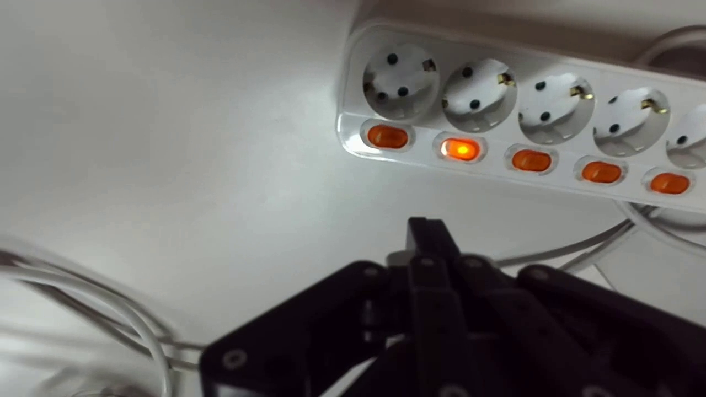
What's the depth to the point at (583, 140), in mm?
Somewhere near 223 mm.
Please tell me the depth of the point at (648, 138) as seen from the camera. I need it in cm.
22.7 cm or so.
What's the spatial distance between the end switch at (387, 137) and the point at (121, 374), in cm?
They're about 33.2 cm apart.
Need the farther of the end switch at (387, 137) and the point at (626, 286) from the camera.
The point at (626, 286), it's more distant.
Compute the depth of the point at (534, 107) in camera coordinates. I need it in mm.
About 231 mm.
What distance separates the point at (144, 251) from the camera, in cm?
Depth: 30.5 cm.
